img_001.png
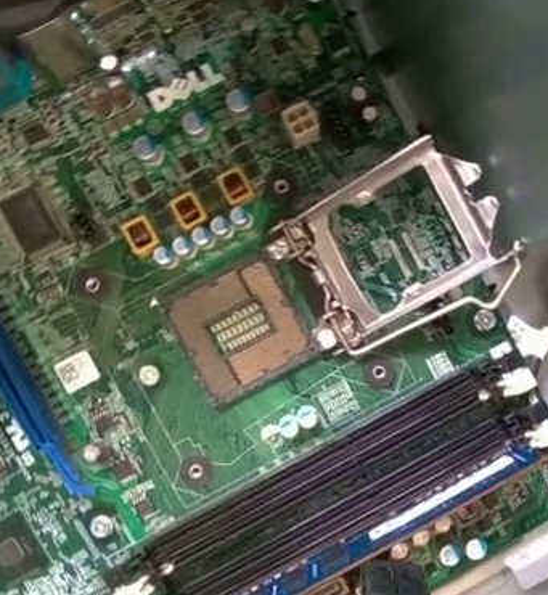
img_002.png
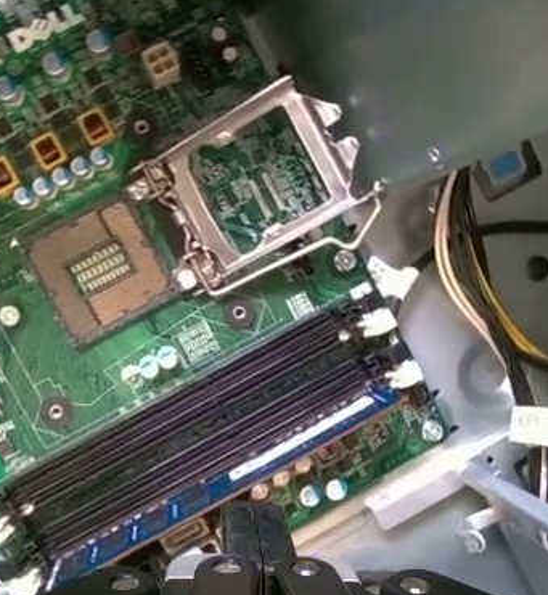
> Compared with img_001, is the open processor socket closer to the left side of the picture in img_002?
Yes.
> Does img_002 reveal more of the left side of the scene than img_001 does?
No.
